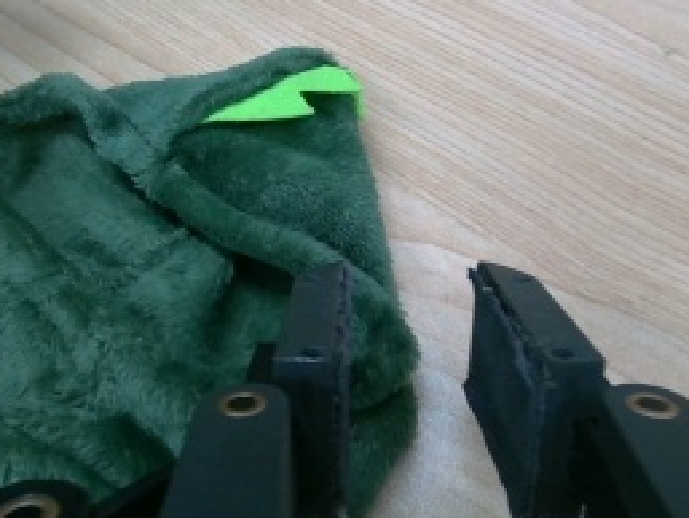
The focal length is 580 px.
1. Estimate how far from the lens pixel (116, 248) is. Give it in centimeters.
Maybe 14.2 cm.
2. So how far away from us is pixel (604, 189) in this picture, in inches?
About 5.8 in.
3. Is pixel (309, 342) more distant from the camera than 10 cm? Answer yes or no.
no
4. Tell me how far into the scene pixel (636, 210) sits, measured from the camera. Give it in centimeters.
It's about 14.2 cm away.
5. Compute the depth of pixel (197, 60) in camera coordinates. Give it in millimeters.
Approximately 188 mm.
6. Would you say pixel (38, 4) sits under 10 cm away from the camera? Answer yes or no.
no
